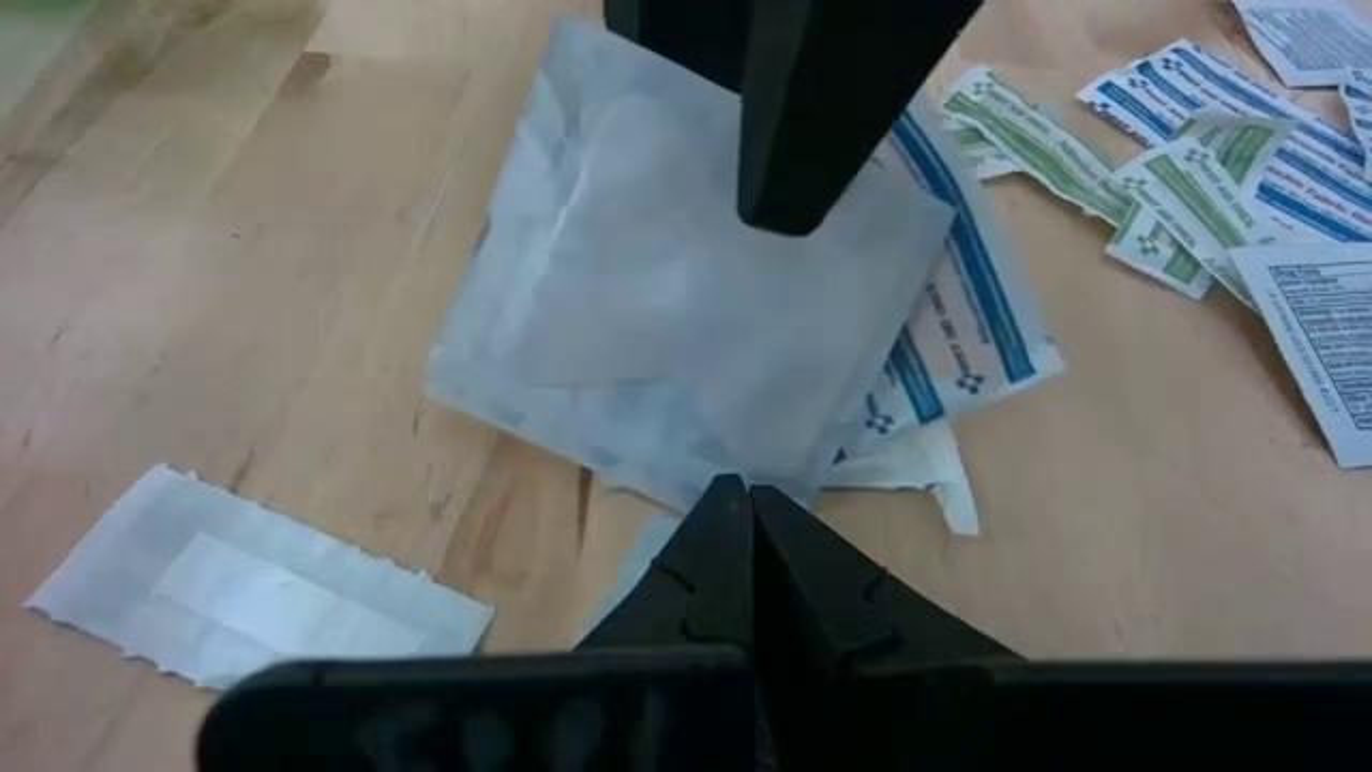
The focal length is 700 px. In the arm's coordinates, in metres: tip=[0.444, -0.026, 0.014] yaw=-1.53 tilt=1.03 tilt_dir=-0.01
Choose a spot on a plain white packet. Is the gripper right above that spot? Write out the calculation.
Plain white packet: at (665, 339)
Going straight down, the gripper lands at: (753, 519)
Error right in the picture ≈ -0.015 m
Error up in the picture ≈ 0.022 m
Picture right, in the arm's axes = (cos(yaw), sin(yaw)) = (cos(-1.53), sin(-1.53)) = (0.041, -0.999)
Picture up, in the arm's axes = (-sin(yaw), cos(yaw)) = (0.999, 0.041)
Move = error right × picture right + error up × picture up = -0.015 × (0.041, -0.999) + 0.022 × (0.999, 0.041) = (0.021, 0.016) m
Goal = tip + move = (0.444, -0.026) + (0.021, 0.016) = (0.465, -0.010) m
Distance to move = √(0.021² + 0.016²) = 0.026 m
Lined up (within 0.02 m)? 0.026 ≥ 0.02, so no
